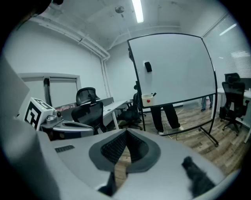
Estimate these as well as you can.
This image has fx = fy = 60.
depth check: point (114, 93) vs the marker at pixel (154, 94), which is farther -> Point (114, 93)
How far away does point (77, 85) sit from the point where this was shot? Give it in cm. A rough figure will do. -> Around 135 centimeters
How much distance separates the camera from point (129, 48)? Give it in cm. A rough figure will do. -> Around 59 centimeters
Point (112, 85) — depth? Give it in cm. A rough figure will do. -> Around 257 centimeters
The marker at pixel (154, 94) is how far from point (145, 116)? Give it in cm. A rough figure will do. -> Around 188 centimeters
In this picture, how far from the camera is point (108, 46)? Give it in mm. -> Around 1984 millimeters
